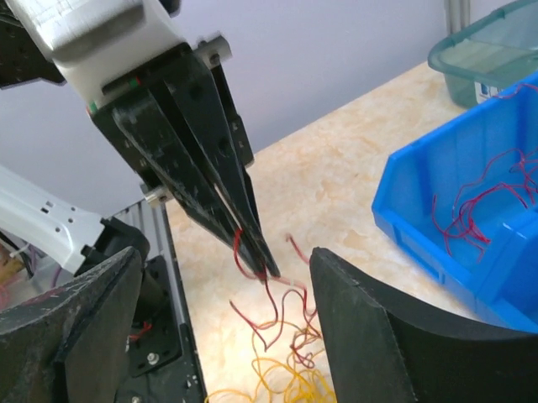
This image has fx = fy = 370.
Query: How far should I advance the hand so its fingertips are level with the blue bin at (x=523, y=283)? Tell me briefly.
Result: The blue bin: 60 mm.
Query: The blue bin: left or right of the hand? Tell me briefly.
Result: I'm going with right.
